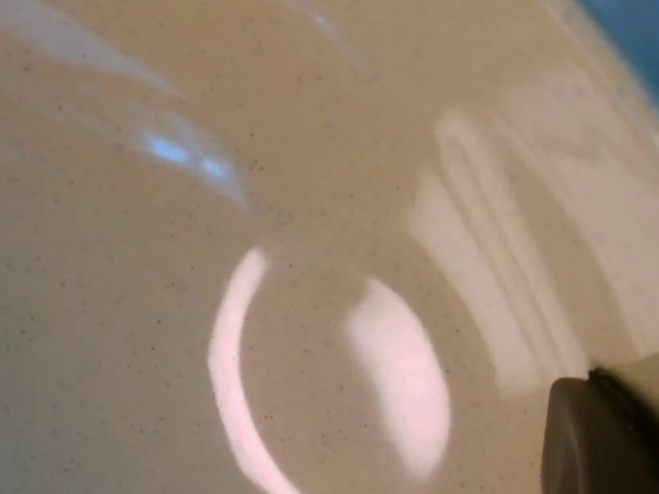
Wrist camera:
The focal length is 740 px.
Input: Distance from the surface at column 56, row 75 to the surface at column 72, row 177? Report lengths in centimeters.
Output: 2.5
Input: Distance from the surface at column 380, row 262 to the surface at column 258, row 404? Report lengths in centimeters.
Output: 5.2
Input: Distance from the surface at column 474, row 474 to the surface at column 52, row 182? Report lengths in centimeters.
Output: 12.0
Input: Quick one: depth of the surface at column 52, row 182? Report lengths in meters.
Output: 0.183
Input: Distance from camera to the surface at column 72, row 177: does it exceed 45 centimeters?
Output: no
